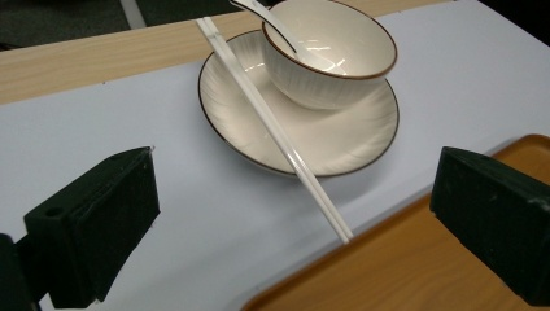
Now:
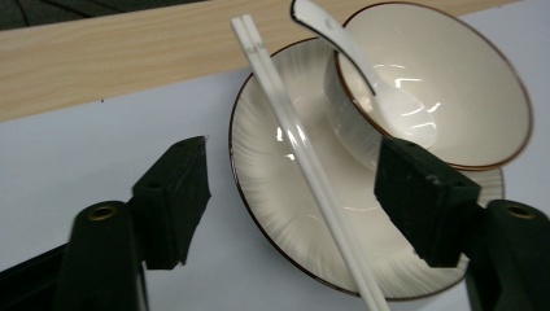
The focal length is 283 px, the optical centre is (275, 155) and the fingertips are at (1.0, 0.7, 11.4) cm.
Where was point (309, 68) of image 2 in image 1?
[256, 51]
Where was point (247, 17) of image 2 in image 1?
[207, 18]
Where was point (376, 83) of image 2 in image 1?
[298, 48]
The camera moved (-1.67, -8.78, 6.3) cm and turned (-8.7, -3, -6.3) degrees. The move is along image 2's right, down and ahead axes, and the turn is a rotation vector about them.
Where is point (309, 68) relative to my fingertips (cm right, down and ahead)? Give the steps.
In image 1: (256, 51)
Lens distortion: small
With the camera's turn undone = (256, 51) rotated by (8.7, 3, 6.3) degrees = (285, -2)
Shift in y = -2 - 68 = -70 px
Pixels from centre = -2 - 155 = -157 px
Depth = (focal length * move down - pixels from centre * move ahead) / shift = (283 * (-8.78) - (-157) * 6.3) / (-70) = (-2484.74 - (-989.1)) / (-70) = -1495.64 / (-70) = 21.4 cm
Right of the camera = (x - centre x) * depth / focal length = (309 - 275) * 21.4 / 283 = 2.6 cm
Down from the camera = (y - centre y) * depth / focal length = (68 - 155) * 21.4 / 283 = -6.6 cm
From the fingertips = (right, down, depth) - fingertips = (2.6, -6.6, 21.4) - (1.0, 0.7, 11.4) = (1.6, -7.3, 10.0) cm
Between the fingers? no
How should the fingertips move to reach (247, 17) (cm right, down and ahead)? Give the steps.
In image 1: (207, 18)
Lens distortion: small
With the camera's turn undone = (207, 18) rotated by (8.7, 3, 6.3) degrees = (236, -45)
Shift in y = -45 - 17 = -62 px
Pixels from centre = -45 - 155 = -200 px
Depth = (focal length * move down - pixels from centre * move ahead) / shift = (283 * (-8.78) - (-200) * 6.3) / (-62) = (-2484.74 - (-1260)) / (-62) = -1224.74 / (-62) = 19.8 cm
Right of the camera = (x - centre x) * depth / focal length = (247 - 275) * 19.8 / 283 = -2.0 cm
Down from the camera = (y - centre y) * depth / focal length = (17 - 155) * 19.8 / 283 = -9.7 cm
From the fingertips = (right, down, depth) - fingertips = (-2.0, -9.7, 19.8) - (1.0, 0.7, 11.4) = (-3.0, -10.4, 8.4) cm
Between the fingers? no
